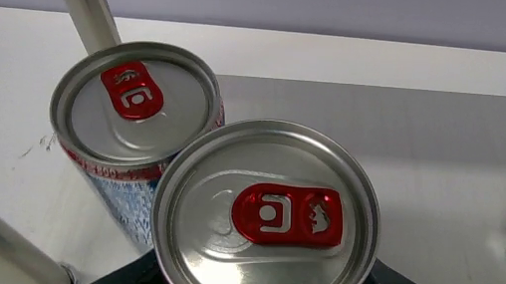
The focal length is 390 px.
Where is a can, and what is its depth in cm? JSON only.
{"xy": [135, 101], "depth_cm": 12.0}
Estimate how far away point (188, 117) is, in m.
0.121
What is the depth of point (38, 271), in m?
0.187
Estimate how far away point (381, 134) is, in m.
0.289
